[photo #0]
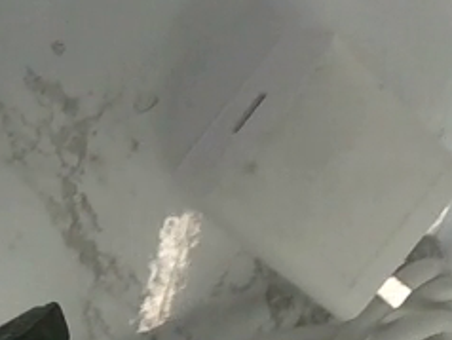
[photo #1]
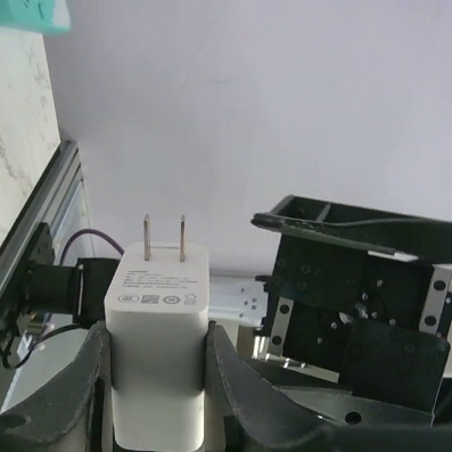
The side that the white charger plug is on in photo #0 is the right.
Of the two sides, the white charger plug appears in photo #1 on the left.
